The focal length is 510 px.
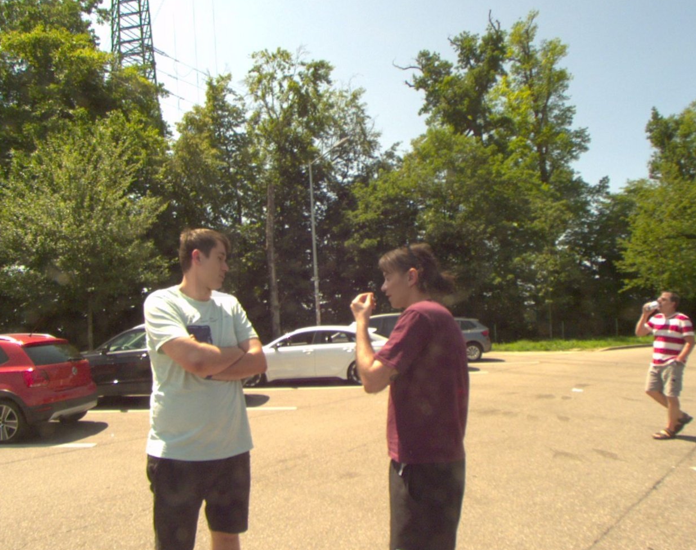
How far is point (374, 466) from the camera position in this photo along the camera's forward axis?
1.91 metres

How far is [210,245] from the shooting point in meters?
24.8

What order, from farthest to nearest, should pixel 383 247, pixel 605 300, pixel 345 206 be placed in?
pixel 605 300, pixel 345 206, pixel 383 247

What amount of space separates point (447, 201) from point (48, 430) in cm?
2956

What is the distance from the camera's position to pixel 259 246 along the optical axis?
28006 millimetres

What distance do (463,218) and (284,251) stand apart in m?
9.67

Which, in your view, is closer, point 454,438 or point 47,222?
point 454,438

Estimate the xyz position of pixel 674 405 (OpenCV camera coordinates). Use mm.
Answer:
(3713, 1510, 6011)

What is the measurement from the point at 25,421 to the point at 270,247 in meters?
19.6

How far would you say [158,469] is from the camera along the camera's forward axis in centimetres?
190

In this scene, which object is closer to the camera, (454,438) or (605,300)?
(454,438)

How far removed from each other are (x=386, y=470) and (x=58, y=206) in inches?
656

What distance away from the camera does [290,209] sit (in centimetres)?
2867

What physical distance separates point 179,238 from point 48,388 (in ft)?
62.8

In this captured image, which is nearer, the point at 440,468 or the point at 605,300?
the point at 440,468

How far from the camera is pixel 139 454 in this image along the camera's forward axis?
6.28 ft

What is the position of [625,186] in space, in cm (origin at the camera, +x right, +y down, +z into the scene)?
(2339, -730, 4643)

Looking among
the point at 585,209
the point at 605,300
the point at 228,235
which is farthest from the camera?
the point at 585,209

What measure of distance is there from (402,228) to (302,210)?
21.7 feet

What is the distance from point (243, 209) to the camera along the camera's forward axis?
96.0ft

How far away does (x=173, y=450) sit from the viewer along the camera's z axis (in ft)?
6.39

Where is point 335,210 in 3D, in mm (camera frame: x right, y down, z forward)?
(-826, -3610, 30164)

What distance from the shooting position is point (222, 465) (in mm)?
2021
